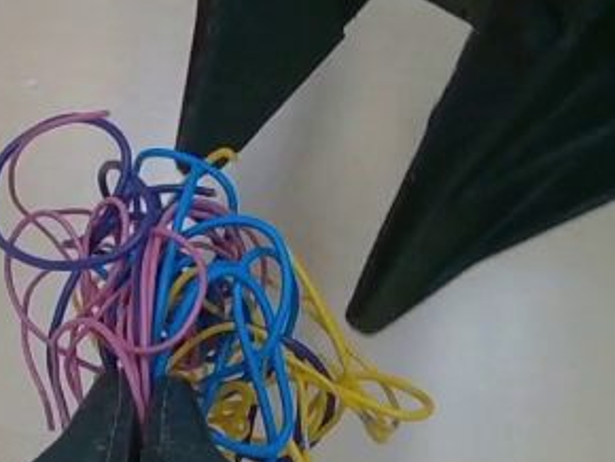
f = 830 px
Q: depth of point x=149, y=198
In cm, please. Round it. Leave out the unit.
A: 16
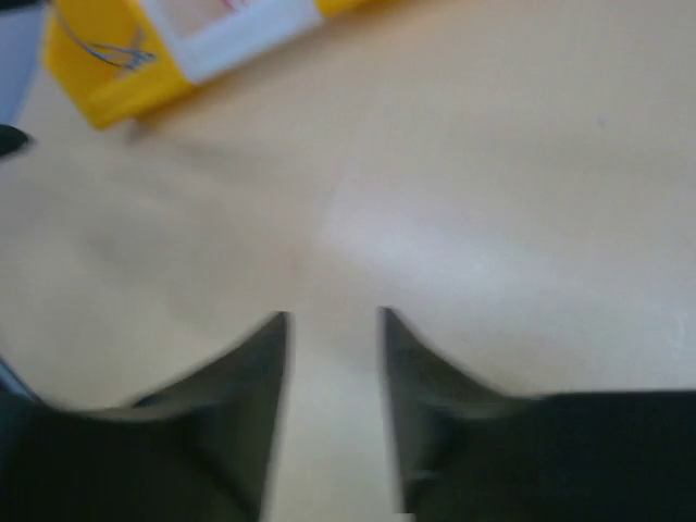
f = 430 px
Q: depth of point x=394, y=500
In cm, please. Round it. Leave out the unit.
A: 22
